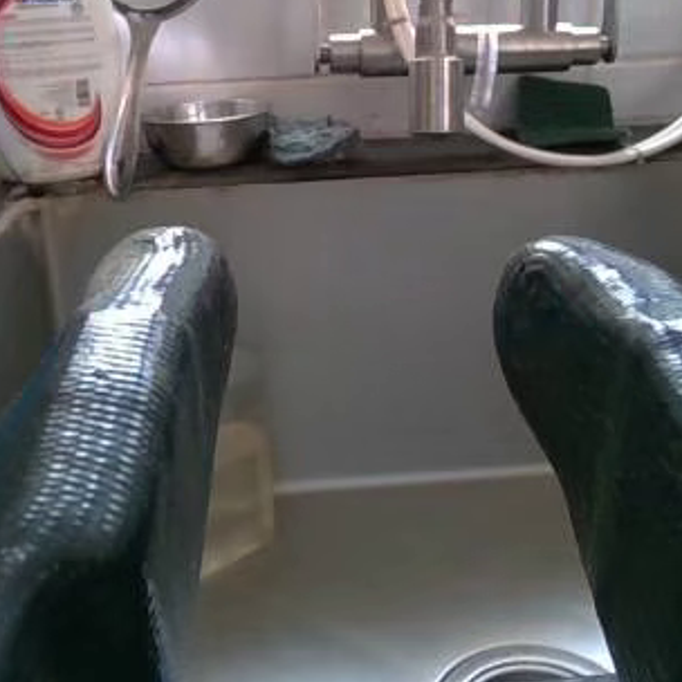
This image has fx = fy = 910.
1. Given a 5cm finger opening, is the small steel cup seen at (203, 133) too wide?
Yep.
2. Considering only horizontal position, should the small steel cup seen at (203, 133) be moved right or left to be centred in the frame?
Right.
